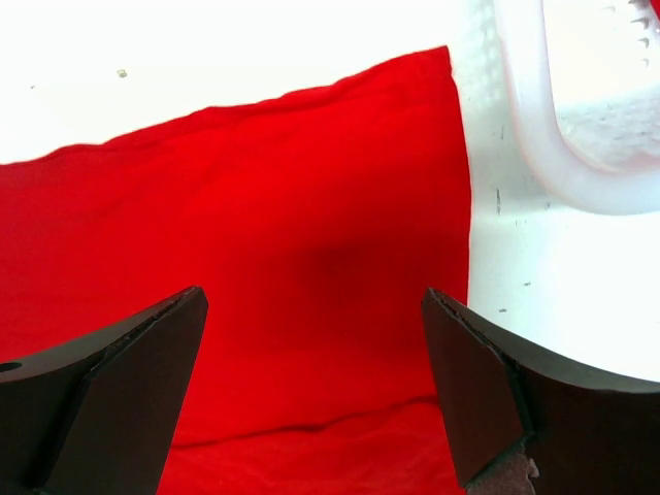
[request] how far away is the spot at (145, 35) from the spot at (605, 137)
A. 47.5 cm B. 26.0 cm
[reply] B
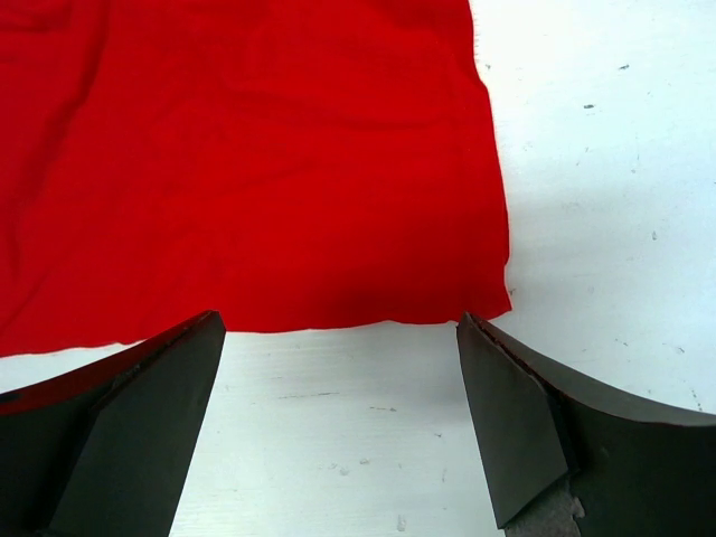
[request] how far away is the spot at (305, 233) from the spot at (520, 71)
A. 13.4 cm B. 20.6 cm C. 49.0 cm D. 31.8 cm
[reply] A
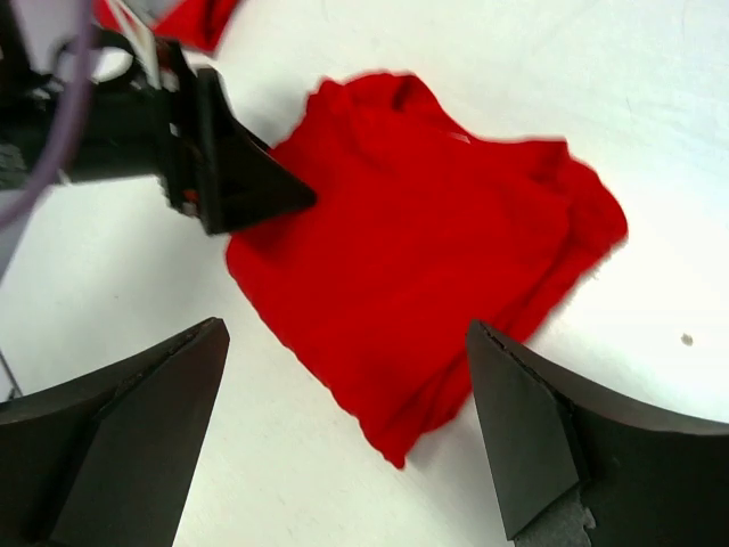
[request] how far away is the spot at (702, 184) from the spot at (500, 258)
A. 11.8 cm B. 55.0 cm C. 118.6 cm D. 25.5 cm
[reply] A
